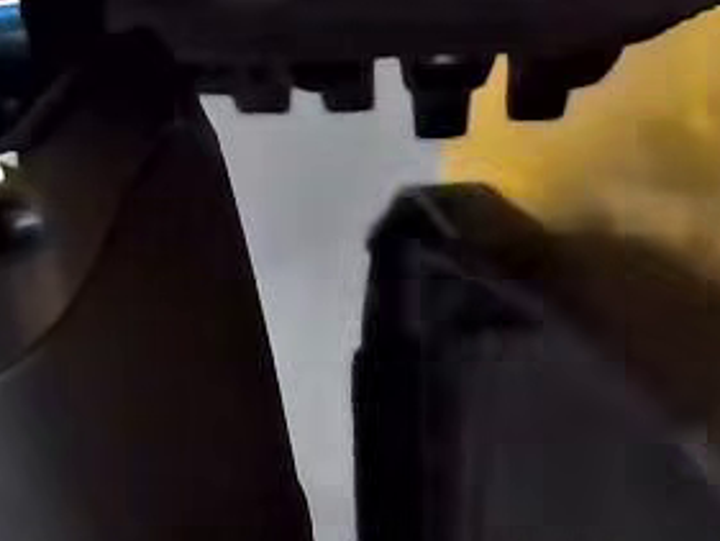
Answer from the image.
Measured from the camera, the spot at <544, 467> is 0.087 metres away.
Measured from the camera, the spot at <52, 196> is 0.053 metres away.
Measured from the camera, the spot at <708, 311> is 0.088 metres away.
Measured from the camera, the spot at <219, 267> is 0.071 metres away.
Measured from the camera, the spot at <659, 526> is 0.074 metres away.
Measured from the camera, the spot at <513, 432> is 0.092 metres away.
